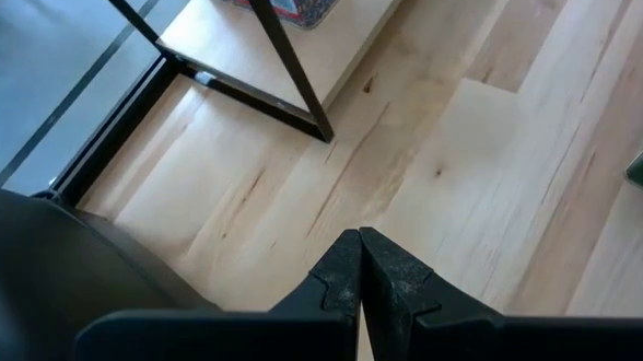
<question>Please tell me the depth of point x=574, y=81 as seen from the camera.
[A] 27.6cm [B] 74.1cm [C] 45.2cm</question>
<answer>[A] 27.6cm</answer>
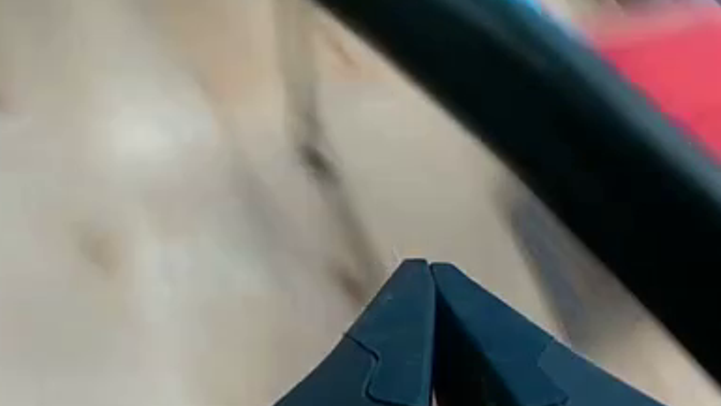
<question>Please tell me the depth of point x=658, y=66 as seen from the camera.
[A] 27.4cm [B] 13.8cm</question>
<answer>[B] 13.8cm</answer>
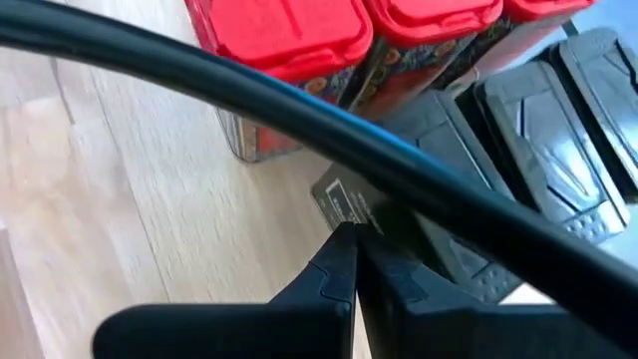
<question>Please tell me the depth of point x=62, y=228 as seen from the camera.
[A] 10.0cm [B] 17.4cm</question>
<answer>[B] 17.4cm</answer>
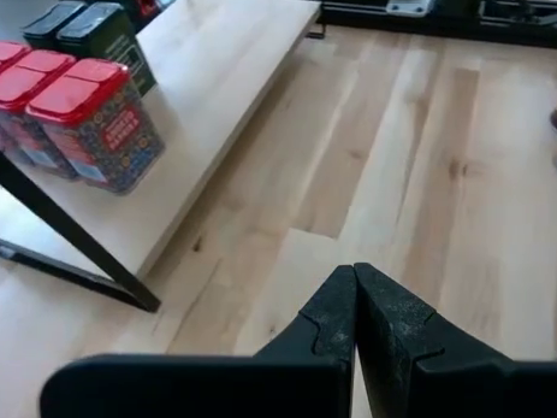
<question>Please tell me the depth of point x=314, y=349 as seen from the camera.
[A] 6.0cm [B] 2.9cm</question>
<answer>[A] 6.0cm</answer>
